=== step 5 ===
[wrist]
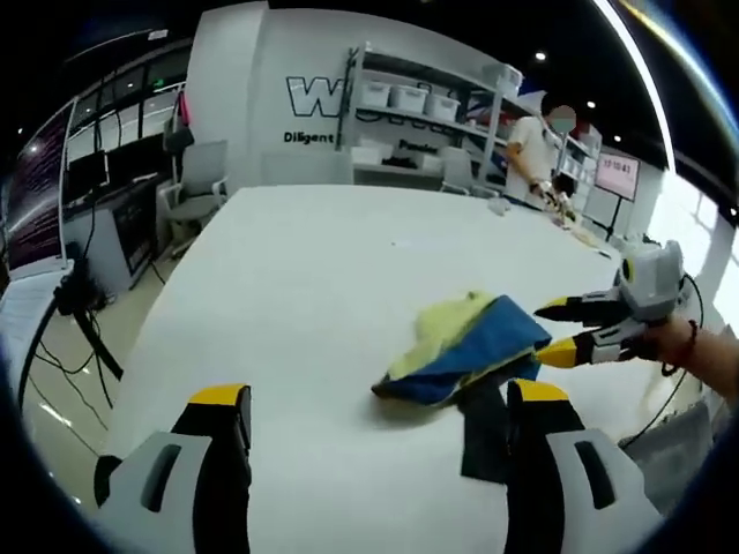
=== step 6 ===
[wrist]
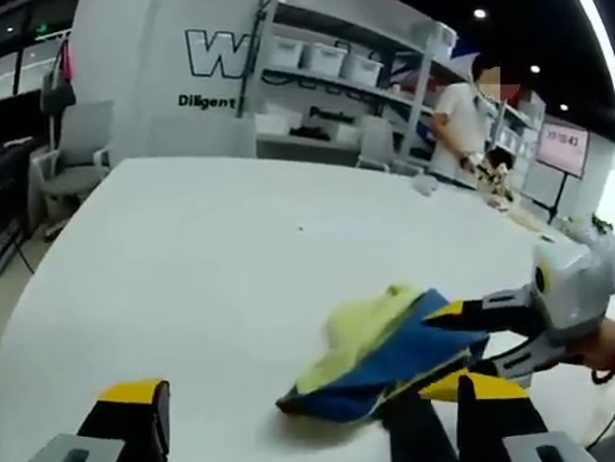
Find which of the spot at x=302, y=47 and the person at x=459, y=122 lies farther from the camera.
The spot at x=302, y=47.

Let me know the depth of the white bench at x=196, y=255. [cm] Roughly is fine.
About 41 centimeters.

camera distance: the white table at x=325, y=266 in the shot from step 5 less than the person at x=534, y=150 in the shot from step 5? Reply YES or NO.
YES.

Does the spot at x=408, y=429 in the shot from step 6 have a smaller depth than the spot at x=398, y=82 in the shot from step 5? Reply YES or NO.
YES.

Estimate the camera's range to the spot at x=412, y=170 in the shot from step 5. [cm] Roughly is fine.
About 206 centimeters.

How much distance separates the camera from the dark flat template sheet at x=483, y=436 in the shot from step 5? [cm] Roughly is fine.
About 20 centimeters.

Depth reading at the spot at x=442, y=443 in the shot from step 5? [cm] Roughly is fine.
About 20 centimeters.

